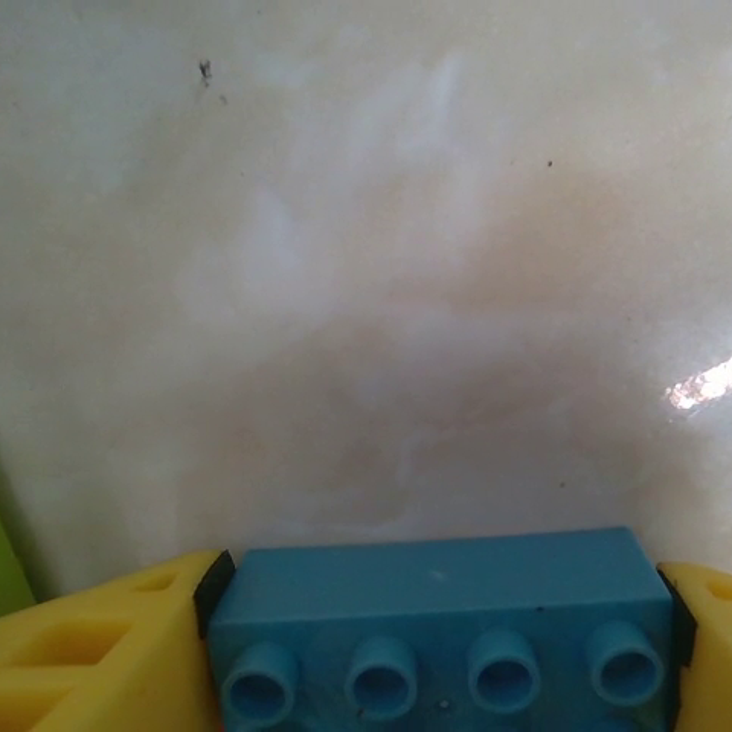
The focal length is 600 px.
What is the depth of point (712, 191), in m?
0.09
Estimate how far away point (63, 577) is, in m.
0.10
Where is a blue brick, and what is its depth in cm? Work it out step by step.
Position in the image: (529, 633)
Endpoints: (209, 630), (668, 630)
Size in pixels = 668 - 209 = 459 px
Actual size ≈ 6.1 cm
Distance from the camera = focal length × actual size / size in pixels = 600 × 6.1 / 459 = 8.0 cm
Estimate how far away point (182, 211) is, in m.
0.09
